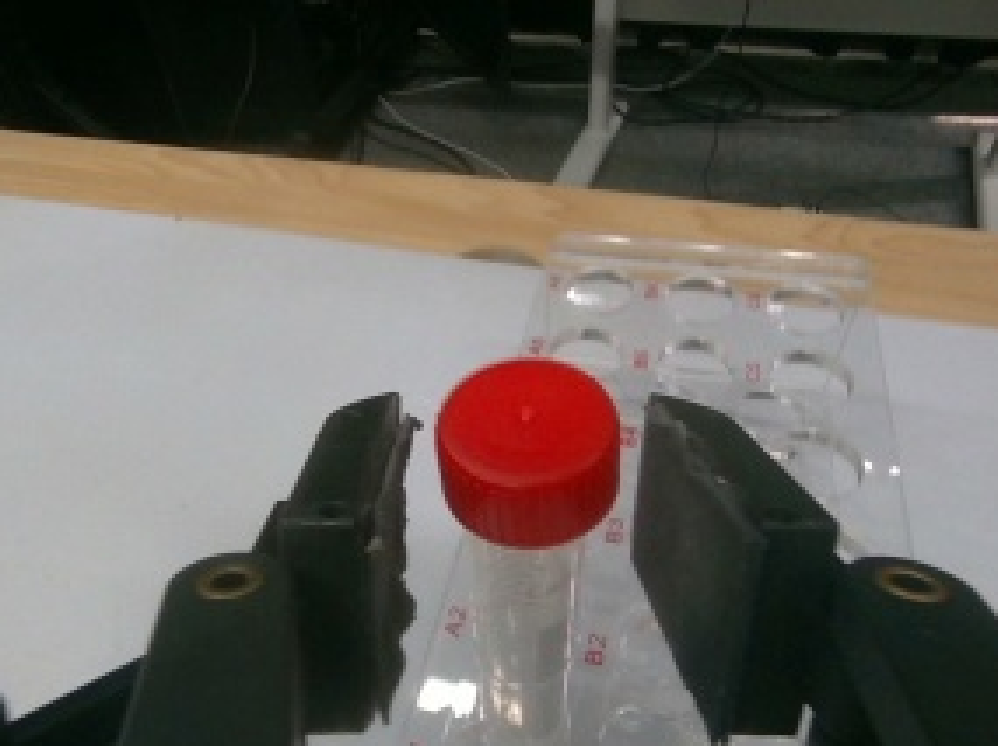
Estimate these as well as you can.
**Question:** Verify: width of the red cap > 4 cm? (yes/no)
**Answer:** no

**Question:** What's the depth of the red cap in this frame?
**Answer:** 8.5 cm

